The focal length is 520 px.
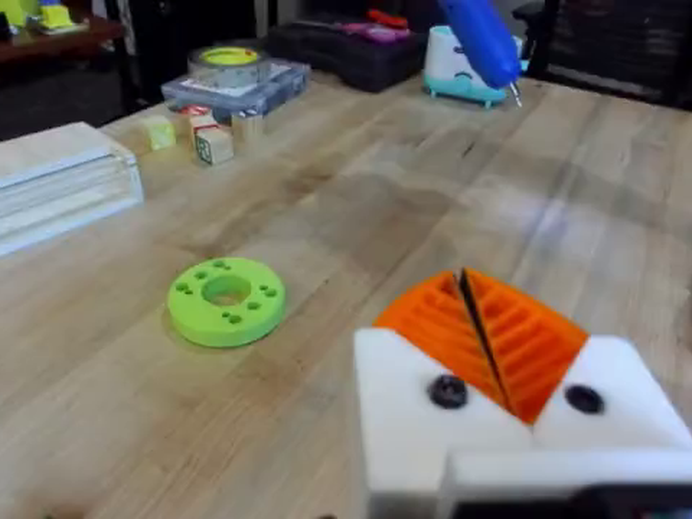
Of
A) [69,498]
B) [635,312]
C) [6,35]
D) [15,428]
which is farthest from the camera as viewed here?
[6,35]

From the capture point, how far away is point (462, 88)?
0.788 m

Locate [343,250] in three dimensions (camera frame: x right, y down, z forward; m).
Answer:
(-0.002, -0.009, 0.486)

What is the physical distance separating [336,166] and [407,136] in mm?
133

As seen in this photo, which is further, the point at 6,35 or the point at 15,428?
the point at 6,35

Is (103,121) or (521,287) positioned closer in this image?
(521,287)

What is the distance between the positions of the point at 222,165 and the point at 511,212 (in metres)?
0.327

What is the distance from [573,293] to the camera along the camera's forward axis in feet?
1.491

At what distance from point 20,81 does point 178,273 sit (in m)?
3.465

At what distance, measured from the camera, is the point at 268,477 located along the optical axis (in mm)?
303

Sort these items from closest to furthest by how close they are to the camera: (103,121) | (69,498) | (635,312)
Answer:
(69,498) < (635,312) < (103,121)

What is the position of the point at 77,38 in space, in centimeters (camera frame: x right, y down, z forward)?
(-70.9, -58.4, 137.2)

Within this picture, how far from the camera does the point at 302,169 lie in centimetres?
61.0

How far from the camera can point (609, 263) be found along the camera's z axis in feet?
1.615

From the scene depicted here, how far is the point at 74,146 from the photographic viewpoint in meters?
0.513

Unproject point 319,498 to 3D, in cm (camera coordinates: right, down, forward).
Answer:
(-1.5, 13.5, 29.5)

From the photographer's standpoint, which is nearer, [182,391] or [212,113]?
[182,391]

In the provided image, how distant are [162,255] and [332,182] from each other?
0.690 feet

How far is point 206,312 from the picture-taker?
1.256 ft

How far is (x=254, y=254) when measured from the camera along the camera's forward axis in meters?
0.475

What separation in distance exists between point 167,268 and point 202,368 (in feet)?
0.400

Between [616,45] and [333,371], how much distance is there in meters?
1.624

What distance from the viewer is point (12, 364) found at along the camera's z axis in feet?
1.177
